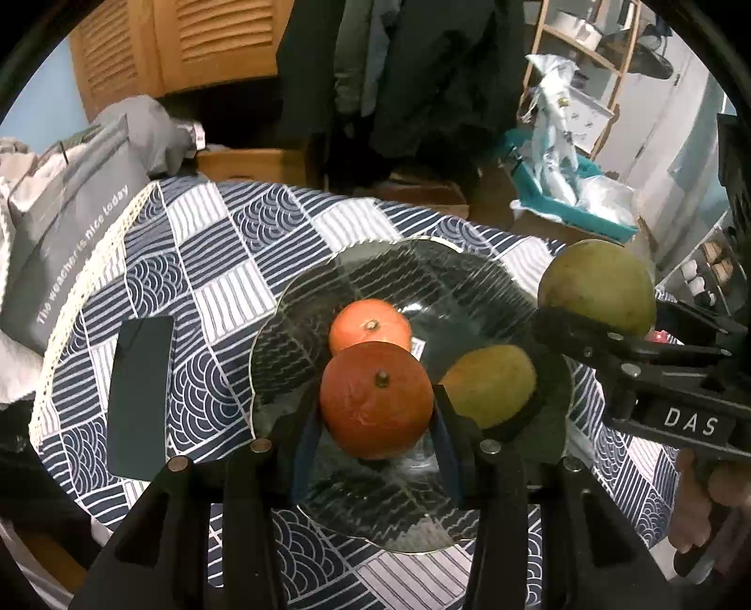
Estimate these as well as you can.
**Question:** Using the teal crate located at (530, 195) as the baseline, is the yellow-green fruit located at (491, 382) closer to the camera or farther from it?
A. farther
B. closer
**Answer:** B

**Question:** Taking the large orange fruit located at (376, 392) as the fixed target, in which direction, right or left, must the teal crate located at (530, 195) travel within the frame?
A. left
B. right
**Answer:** A

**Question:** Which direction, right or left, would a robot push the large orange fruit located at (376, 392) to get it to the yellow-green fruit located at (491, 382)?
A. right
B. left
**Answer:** A

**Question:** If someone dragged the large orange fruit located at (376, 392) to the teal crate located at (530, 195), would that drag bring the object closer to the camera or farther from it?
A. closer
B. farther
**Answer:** B

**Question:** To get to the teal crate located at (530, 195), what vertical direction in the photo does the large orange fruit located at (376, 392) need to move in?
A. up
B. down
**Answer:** A

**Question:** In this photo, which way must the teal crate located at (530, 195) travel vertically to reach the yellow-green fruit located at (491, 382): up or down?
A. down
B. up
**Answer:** A

